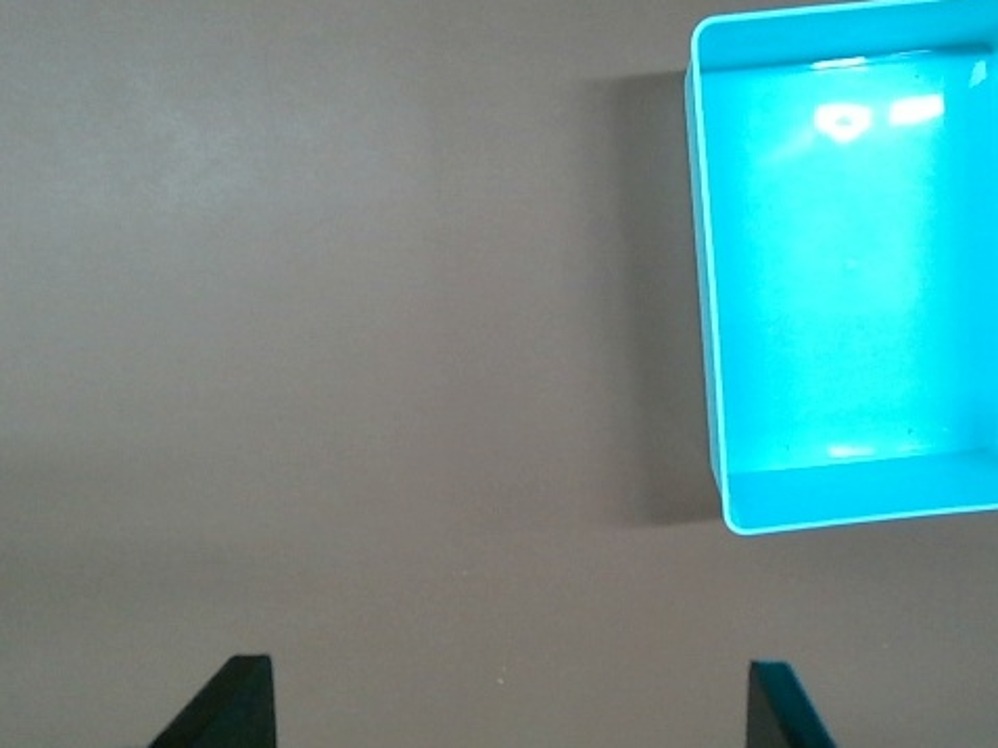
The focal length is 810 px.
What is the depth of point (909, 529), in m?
0.633
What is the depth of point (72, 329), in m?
0.601
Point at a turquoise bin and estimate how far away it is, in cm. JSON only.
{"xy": [894, 151], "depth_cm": 58.4}
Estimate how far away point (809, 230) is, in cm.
59.3
